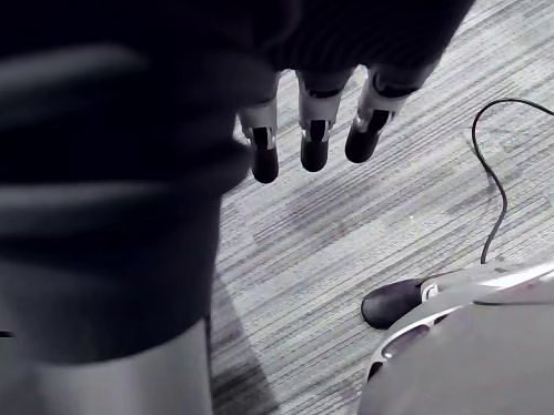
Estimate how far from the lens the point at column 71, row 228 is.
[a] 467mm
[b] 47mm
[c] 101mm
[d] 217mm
[b] 47mm
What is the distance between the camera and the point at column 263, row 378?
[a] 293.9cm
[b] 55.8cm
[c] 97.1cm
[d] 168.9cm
[b] 55.8cm
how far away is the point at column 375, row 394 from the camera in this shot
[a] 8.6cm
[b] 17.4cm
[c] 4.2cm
[b] 17.4cm
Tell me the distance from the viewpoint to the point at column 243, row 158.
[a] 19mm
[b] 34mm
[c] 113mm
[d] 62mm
[d] 62mm
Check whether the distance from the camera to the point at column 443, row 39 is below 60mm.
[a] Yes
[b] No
[b] No
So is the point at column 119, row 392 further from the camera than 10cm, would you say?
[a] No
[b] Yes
[a] No
